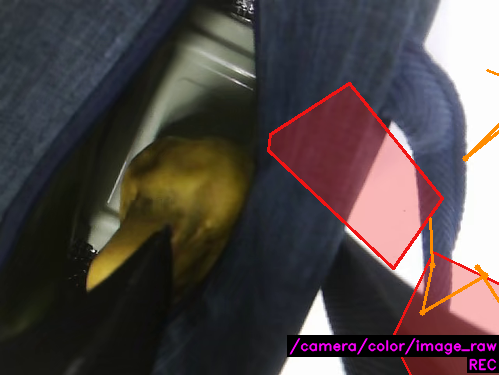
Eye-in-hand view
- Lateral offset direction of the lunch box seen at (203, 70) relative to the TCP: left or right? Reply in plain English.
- Looks like left.
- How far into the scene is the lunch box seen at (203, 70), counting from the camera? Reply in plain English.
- The depth is 7.8 inches.
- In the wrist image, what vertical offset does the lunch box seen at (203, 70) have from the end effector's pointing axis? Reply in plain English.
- Shift 1.6 inches up to line up.
